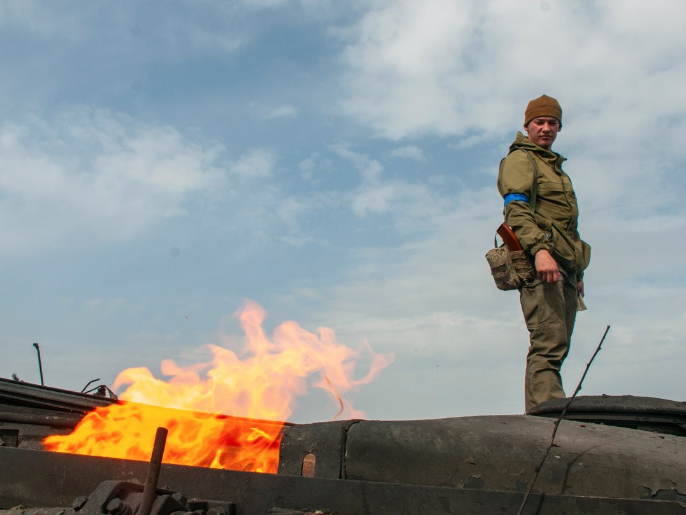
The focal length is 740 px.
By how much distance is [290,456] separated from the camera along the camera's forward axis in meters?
2.79

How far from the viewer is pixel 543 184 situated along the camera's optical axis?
4.71 meters

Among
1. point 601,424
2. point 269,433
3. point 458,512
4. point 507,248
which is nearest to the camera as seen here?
point 458,512

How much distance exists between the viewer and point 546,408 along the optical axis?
2.86 meters

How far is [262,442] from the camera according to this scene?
3681 millimetres

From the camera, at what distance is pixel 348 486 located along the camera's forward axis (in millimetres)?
2474

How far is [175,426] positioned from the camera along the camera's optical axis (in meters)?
3.89

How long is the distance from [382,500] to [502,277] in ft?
7.58

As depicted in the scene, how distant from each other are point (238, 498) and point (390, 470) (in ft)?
1.84

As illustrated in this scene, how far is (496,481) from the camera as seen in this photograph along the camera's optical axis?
95.7 inches

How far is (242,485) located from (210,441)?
3.81 ft

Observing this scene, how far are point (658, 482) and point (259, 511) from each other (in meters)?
1.32

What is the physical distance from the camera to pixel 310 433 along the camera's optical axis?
9.17ft

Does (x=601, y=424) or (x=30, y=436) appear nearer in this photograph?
(x=601, y=424)

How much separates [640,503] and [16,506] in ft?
7.86

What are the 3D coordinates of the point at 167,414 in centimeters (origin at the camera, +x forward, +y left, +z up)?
(394, 94, -84)

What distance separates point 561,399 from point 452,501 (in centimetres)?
81

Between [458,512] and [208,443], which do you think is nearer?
[458,512]

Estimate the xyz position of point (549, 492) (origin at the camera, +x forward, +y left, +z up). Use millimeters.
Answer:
(2354, -655, -747)

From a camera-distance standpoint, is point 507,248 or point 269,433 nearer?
point 269,433

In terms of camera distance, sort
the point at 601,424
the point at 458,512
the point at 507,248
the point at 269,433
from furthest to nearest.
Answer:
1. the point at 507,248
2. the point at 269,433
3. the point at 601,424
4. the point at 458,512

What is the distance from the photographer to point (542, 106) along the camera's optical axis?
5006 millimetres

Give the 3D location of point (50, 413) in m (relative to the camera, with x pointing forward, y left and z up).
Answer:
(4.32, 1.71, -0.91)
